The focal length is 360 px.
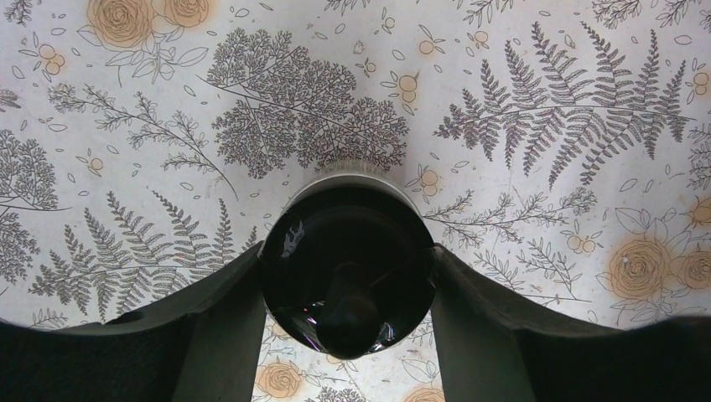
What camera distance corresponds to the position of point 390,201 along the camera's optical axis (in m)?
0.12

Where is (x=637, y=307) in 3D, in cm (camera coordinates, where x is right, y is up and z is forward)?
(18.9, -7.0, 24.0)

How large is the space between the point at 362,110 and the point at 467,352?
16.3 centimetres

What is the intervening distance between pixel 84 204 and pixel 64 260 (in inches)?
1.61

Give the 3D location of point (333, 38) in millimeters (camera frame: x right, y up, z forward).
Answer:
(-14, 100, 217)

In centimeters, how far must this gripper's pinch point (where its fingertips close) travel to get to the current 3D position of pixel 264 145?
11.0

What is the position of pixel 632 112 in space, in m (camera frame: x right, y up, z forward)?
(0.172, 0.057, 0.223)

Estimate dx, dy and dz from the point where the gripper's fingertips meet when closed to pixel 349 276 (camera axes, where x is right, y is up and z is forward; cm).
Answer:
(0.0, -0.2, -4.1)

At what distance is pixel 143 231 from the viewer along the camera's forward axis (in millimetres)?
232

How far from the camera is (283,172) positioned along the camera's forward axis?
22.8 cm

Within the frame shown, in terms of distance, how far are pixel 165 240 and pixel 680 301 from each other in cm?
34.4

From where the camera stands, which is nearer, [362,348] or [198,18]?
[362,348]

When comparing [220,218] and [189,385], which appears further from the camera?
[220,218]

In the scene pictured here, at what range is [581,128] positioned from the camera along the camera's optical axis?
22.4 centimetres

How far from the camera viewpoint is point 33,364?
4.1 centimetres

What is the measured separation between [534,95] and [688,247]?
0.477 ft

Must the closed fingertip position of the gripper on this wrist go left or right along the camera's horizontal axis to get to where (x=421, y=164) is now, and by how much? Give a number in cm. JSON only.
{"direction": "right", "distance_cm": 4.3}

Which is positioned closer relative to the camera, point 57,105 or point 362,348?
point 362,348

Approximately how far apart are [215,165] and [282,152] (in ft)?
0.14

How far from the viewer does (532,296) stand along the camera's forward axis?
0.783 feet

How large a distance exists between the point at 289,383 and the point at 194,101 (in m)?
0.20

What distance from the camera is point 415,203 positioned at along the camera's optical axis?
0.757ft

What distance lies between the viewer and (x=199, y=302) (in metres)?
0.08

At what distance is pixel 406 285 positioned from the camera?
11.9cm

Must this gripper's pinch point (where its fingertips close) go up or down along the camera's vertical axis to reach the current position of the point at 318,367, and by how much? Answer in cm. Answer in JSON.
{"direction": "down", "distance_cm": 9.2}
